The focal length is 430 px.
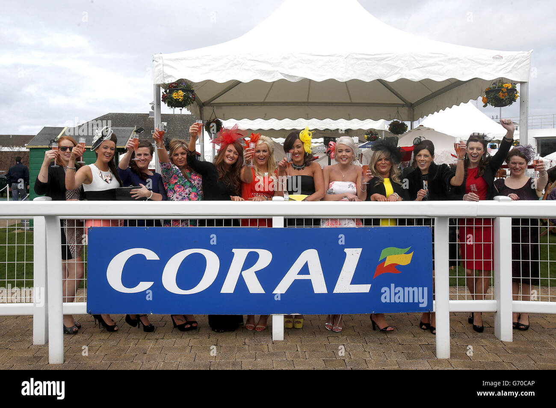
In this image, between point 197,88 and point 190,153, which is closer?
point 190,153

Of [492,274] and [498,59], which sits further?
[498,59]

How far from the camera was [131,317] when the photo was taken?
350 centimetres

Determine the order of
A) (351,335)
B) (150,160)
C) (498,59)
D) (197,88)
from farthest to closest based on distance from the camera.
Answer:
1. (197,88)
2. (498,59)
3. (150,160)
4. (351,335)

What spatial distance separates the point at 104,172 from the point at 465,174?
3.11m

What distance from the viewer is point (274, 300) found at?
2830 mm

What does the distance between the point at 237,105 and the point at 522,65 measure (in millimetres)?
5069

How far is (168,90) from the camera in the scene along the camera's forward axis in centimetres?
570

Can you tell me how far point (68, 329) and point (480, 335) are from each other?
3254 mm

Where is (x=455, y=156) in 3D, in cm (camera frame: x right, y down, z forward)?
(174, -47, 417)

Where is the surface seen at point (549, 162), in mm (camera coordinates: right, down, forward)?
(7605, -1151, 11922)

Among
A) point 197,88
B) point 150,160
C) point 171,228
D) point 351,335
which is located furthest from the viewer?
point 197,88

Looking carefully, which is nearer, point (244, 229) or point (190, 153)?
point (244, 229)

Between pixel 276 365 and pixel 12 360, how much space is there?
1759 mm

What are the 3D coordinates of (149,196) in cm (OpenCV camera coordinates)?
(-105, -6, 346)

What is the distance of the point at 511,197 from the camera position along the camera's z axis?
357cm

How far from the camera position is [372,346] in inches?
121

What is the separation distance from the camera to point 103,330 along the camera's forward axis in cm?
344

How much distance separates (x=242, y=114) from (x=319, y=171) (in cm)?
505

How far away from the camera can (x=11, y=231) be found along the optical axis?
3615mm

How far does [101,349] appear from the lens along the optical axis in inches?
119

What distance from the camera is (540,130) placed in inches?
1576
